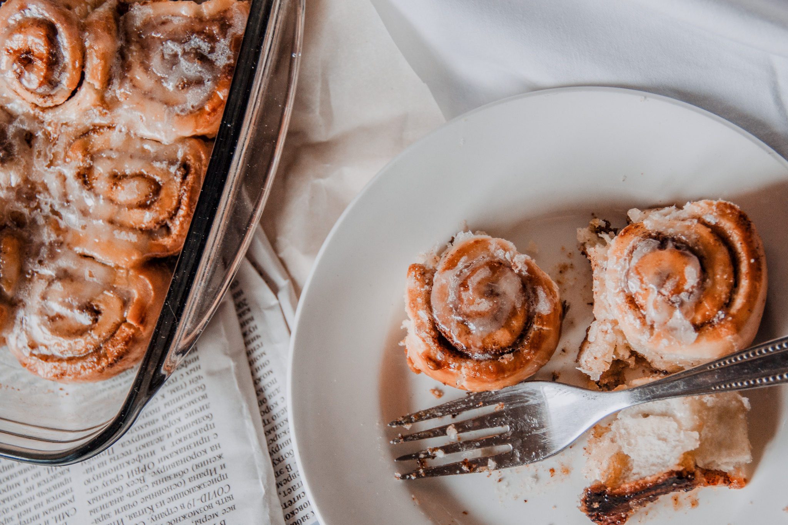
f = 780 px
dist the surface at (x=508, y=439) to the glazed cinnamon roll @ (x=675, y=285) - 9.4 cm
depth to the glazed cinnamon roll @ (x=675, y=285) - 29.9 cm
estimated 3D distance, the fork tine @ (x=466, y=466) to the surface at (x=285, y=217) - 14.4 cm
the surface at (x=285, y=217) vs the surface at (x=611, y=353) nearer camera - the surface at (x=611, y=353)
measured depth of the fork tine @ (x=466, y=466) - 33.4 cm
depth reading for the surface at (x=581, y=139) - 32.4 cm
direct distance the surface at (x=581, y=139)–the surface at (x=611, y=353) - 9.0 cm
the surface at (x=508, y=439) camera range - 33.0 cm
